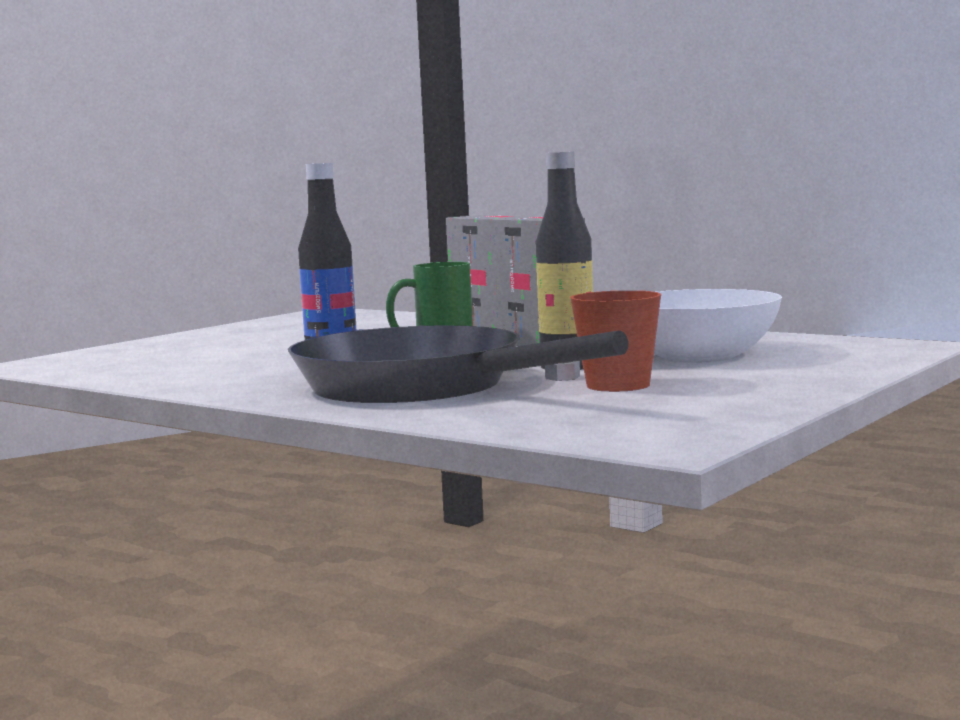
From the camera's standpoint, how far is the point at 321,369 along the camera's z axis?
1.21m

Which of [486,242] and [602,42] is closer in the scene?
[486,242]

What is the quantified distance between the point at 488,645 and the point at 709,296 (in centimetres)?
114.0

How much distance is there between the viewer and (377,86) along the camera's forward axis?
4618mm

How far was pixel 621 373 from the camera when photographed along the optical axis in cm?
120.4

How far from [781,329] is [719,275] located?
450mm

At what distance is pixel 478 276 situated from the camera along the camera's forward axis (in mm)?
1572

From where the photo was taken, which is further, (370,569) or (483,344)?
(370,569)

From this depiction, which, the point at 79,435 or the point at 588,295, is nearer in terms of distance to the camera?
the point at 588,295

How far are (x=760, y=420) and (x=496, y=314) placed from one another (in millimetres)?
550

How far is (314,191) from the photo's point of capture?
1.39 m

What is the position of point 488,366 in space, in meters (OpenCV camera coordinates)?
(0.008, 0.006, 1.197)

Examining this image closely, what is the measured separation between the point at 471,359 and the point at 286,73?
3.47m

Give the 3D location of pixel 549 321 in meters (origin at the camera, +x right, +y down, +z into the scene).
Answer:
(0.074, -0.041, 1.336)

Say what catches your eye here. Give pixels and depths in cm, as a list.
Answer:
- pan (431,371): 119.0 cm
- nut (563,371): 128.0 cm

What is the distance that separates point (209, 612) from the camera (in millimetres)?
2631

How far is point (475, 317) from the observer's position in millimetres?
1590

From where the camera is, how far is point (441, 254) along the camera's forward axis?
10.020 feet
